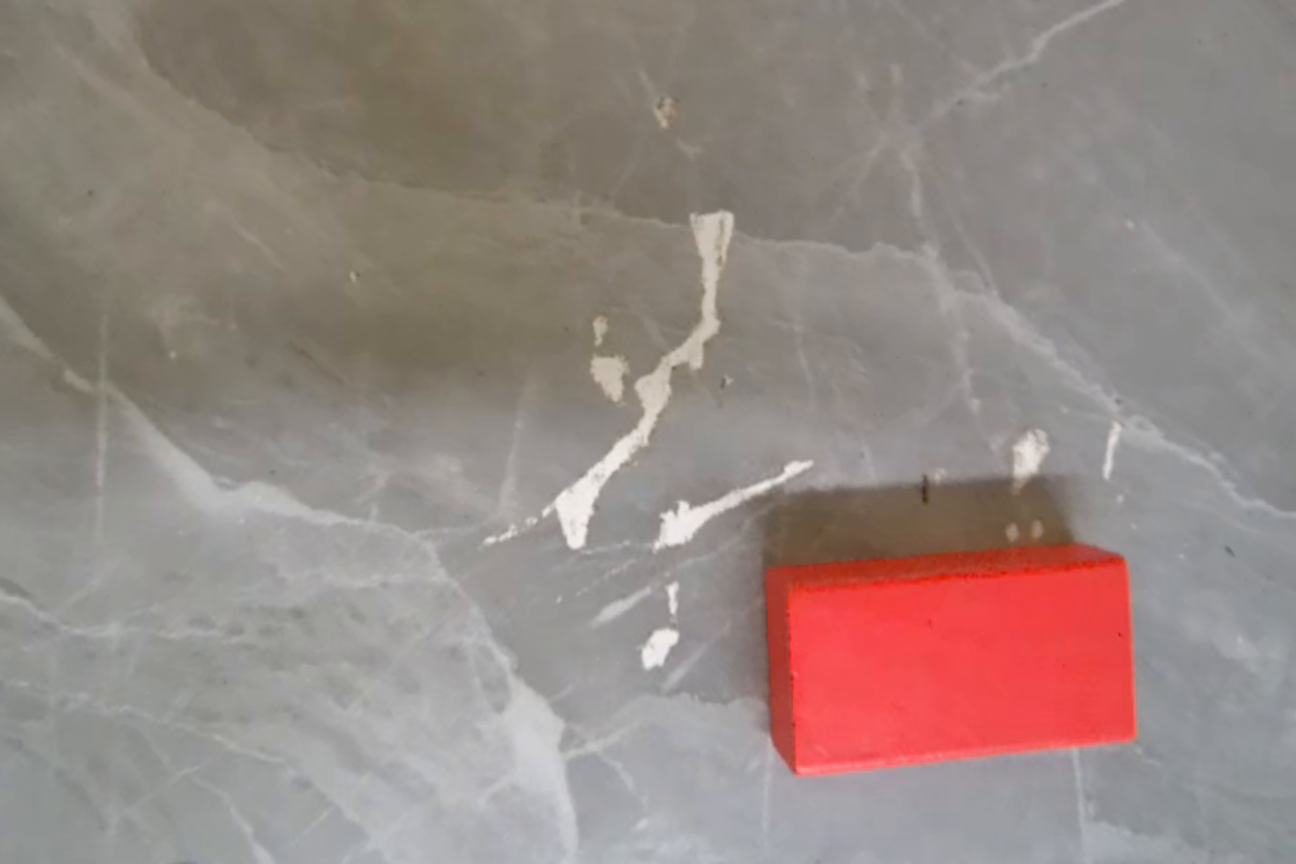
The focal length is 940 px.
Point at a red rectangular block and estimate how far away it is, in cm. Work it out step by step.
Location: (946, 655)
Edges: (770, 673), (1130, 641)
Apparent size = sqrt((1130 - 770)^2 + (673 - 641)^2) = 361 px
Physical size ≈ 6.1 cm
Distance = focal length * physical size / apparent size = 940 * 6.1 / 361 = 15.9 cm
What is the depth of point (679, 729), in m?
0.165
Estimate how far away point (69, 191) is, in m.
0.153
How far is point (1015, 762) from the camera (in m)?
0.172
